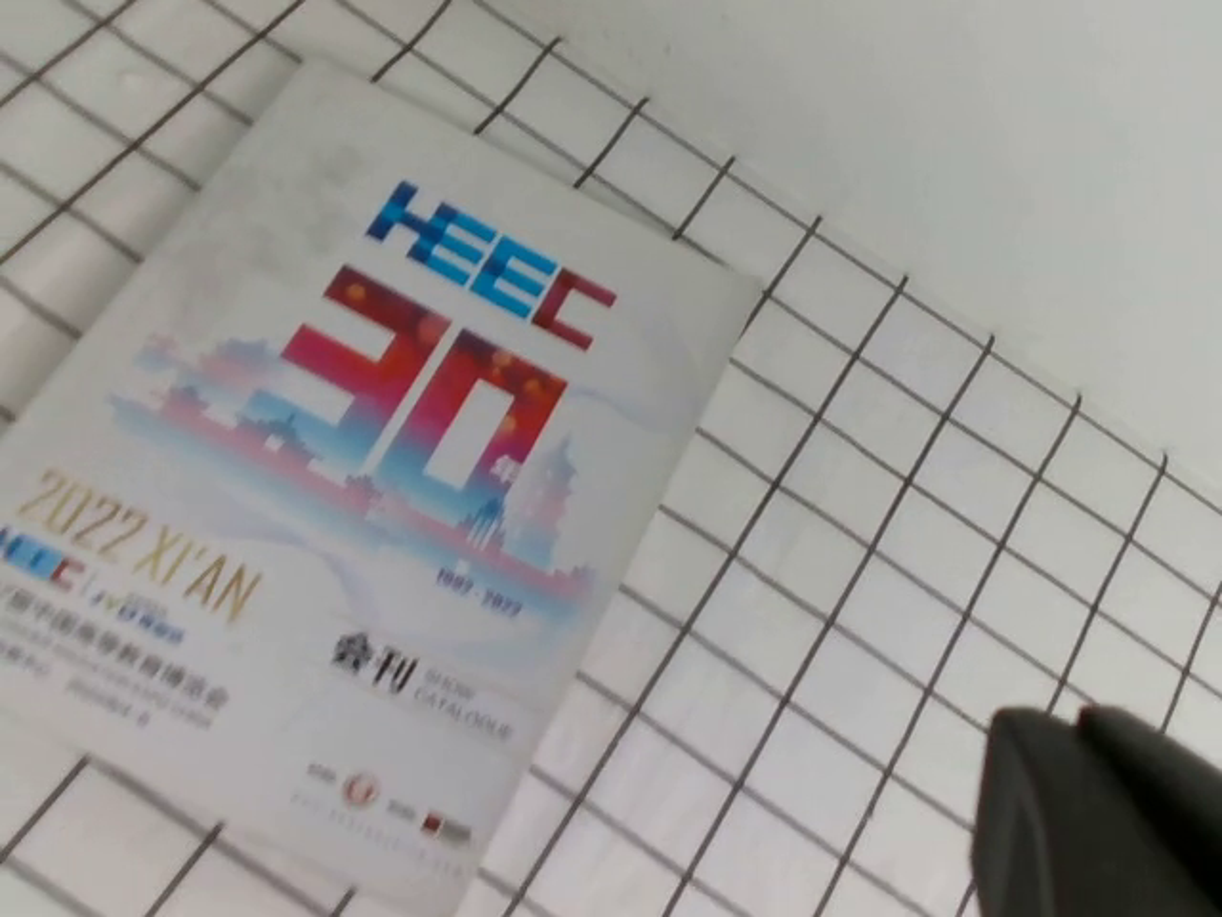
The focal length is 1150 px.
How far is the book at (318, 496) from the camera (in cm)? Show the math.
True size ≈ 29.0 cm
Opposite edges: (167, 795), (495, 150)
Size in pixels = √((495 - 167)² + (795 - 150)²) = 724 px
Depth = focal length · true size / size in pixels = 1150 · 29.0 / 724 = 46.1 cm
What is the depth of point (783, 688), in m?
0.46
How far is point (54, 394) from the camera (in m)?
0.41
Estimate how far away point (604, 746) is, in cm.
43.3
